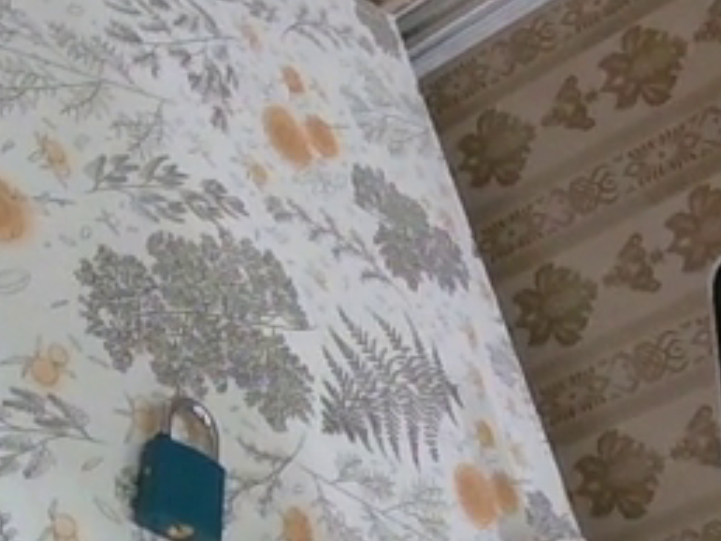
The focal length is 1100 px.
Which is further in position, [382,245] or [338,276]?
[382,245]

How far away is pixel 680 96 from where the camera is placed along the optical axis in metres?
0.810

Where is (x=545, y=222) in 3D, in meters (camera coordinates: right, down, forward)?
(0.147, -0.038, 0.859)

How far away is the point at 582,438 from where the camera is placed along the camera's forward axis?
814 millimetres

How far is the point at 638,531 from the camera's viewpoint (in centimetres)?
77.7

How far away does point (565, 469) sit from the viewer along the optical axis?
0.817 metres

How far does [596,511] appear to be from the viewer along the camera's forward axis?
0.798 m

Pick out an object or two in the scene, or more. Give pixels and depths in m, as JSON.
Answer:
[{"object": "blue padlock", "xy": [180, 489], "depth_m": 0.435}]

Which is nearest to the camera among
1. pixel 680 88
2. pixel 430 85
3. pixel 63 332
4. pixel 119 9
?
pixel 63 332

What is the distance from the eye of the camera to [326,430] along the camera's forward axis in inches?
21.87

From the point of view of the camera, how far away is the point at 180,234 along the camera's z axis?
1.749ft

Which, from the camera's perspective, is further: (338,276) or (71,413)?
(338,276)

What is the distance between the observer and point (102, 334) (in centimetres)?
46.0

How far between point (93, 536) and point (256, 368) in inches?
5.60

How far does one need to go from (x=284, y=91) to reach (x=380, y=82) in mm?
141

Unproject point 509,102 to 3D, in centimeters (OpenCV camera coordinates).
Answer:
(12.3, -13.7, 89.5)

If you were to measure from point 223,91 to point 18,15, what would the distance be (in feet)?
0.451

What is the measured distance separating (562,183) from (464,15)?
16.3 centimetres
